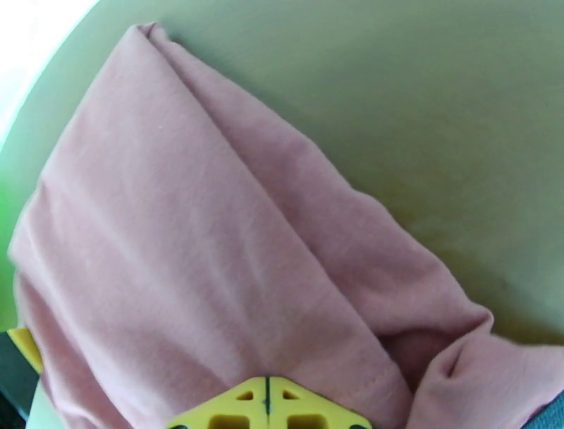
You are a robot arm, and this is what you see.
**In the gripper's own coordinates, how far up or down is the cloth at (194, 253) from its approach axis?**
1.4 in up

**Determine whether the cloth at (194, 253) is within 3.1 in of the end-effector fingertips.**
Yes

